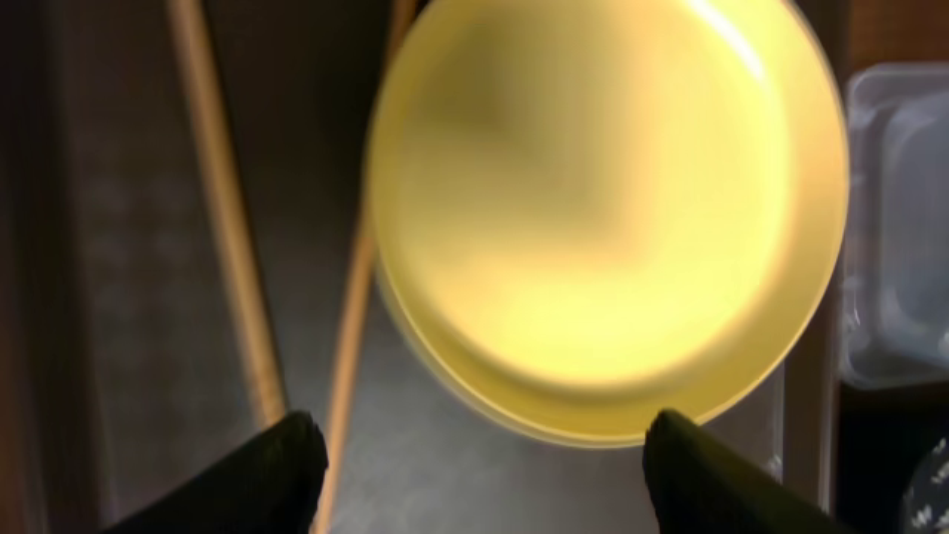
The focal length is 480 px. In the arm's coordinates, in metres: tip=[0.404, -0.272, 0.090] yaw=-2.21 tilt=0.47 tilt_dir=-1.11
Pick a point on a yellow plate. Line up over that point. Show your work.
Yellow plate: at (608, 162)
Where the gripper would land: (424, 353)
Error right in the picture ≈ 0.072 m
Error up in the picture ≈ 0.072 m
Picture right, in the arm's axes = (cos(yaw), sin(yaw)) = (cos(-2.21), sin(-2.21)) = (-0.597, -0.803)
Picture up, in the arm's axes = (-sin(yaw), cos(yaw)) = (0.803, -0.597)
Move = error right × picture right + error up × picture up = 0.072 × (-0.597, -0.803) + 0.072 × (0.803, -0.597) = (0.015, -0.101) m
Goal = tip + move = (0.404, -0.272) + (0.015, -0.101) = (0.419, -0.373) m
Distance to move = √(0.015² + (-0.101)²) = 0.102 m
Lined up before the move (within 0.02 m)? 0.102 ≥ 0.02, so no
